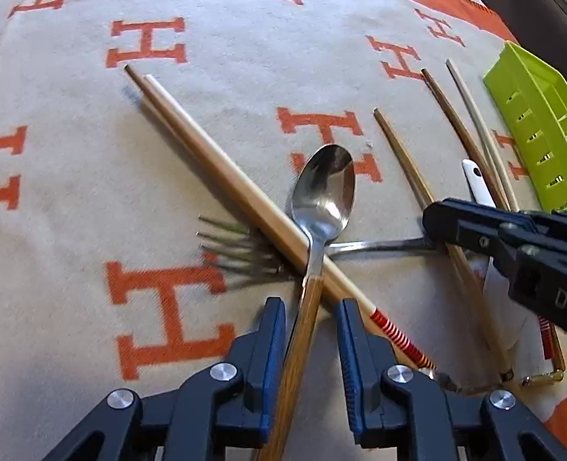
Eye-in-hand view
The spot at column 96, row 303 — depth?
Depth: 112 millimetres.
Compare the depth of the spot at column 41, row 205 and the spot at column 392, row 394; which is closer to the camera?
I'd say the spot at column 392, row 394.
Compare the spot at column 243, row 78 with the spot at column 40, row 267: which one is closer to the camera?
Looks like the spot at column 40, row 267.
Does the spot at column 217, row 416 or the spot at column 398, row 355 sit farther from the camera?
Farther: the spot at column 398, row 355
